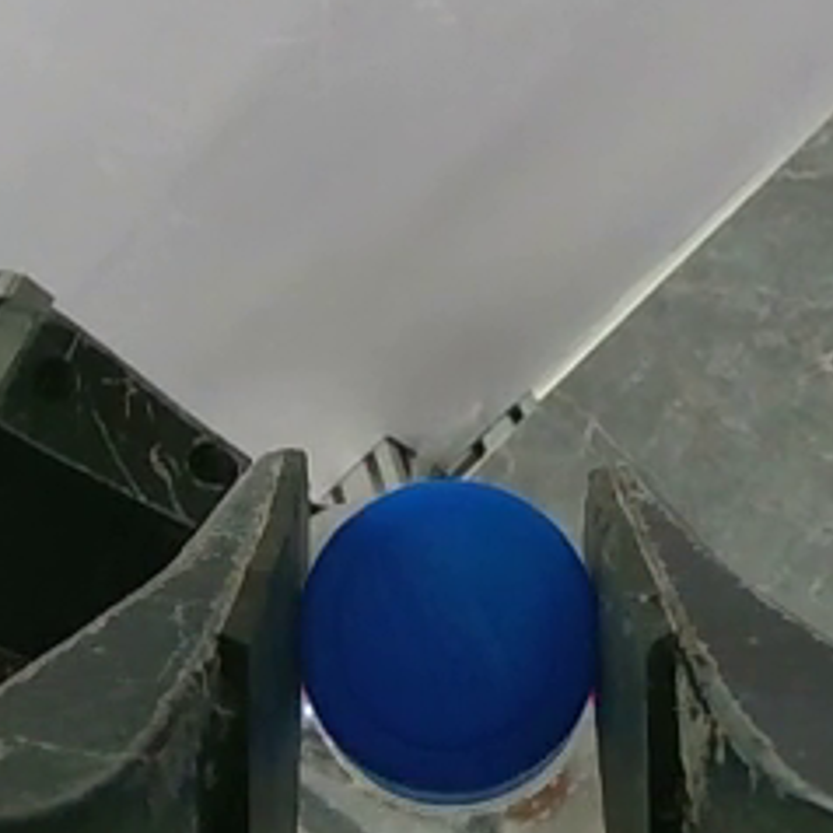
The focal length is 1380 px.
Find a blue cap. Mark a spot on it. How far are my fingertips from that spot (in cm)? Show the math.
Where the fingertips would meet: pixel (450, 489), depth ≈ 14.9 cm
Blue cap: pixel (449, 635), depth ≈ 13.1 cm
Ahead = object depth - fingertip depth = 13.1 - 14.9 = -1.8 cm
Right of the fingertips ≈ 0.0 cm
Down from the fingertips ≈ 1.2 cm
Distance = √(ahead² + right² + down²) = √((-1.8)² + 0.0² + 1.2²) = 2.2 cm
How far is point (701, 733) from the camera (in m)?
0.08
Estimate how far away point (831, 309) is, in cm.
61.8
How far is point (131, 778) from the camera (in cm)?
6.9
